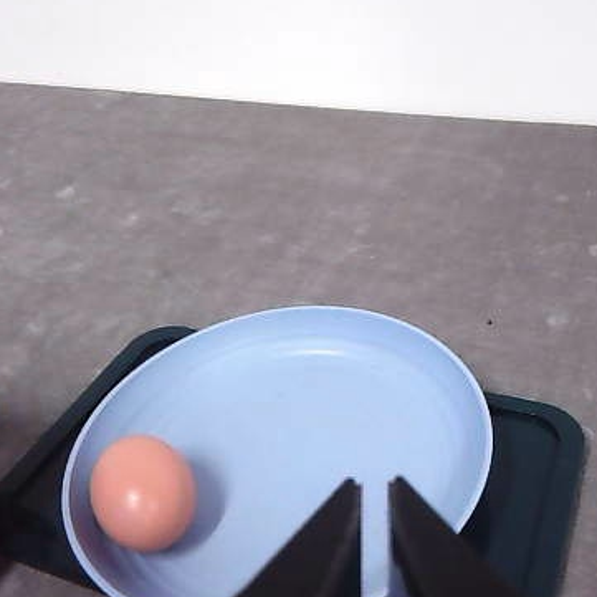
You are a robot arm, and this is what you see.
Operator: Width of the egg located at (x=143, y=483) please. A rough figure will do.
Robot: 4 centimetres
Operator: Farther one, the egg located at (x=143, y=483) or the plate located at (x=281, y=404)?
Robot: That would be the plate.
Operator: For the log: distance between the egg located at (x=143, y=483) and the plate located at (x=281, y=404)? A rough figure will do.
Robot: Best guess: 10 centimetres.
